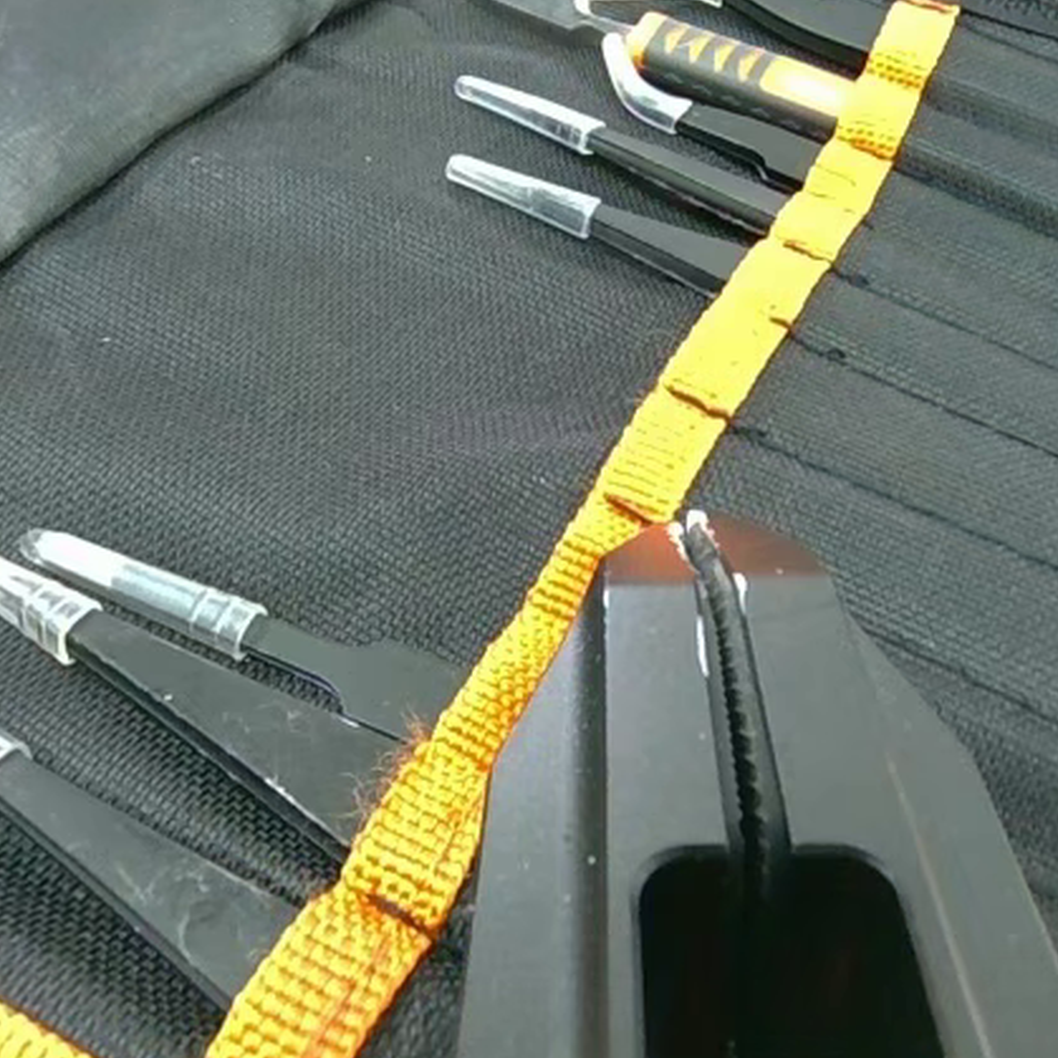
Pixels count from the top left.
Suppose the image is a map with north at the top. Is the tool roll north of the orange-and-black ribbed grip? no
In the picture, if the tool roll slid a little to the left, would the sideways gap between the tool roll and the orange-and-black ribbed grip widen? yes
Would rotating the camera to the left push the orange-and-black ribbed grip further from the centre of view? yes
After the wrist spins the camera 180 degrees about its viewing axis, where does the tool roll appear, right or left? right
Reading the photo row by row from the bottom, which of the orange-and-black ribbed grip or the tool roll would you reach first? the tool roll
